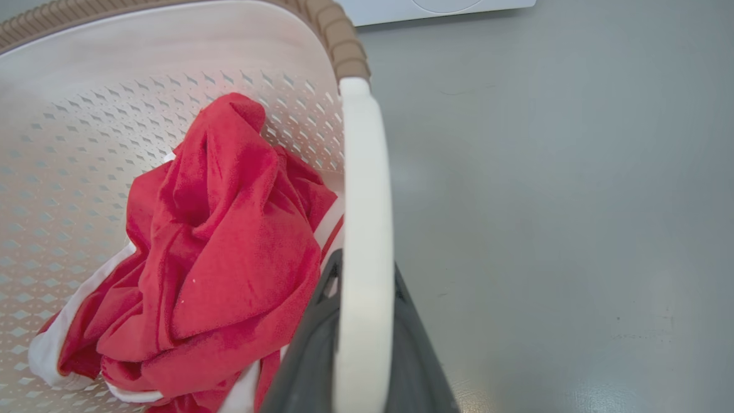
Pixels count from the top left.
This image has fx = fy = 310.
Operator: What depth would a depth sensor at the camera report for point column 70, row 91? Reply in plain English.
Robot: Point column 70, row 91 lies at roughly 18.9 cm from the camera.
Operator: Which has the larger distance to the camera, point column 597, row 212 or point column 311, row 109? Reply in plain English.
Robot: Of point column 597, row 212 and point column 311, row 109, the one farther from the camera is point column 597, row 212.
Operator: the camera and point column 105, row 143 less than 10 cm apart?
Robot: no
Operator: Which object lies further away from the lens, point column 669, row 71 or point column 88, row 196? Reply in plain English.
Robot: In terms of distance to the camera, between point column 669, row 71 and point column 88, row 196 the larger belongs to point column 669, row 71.
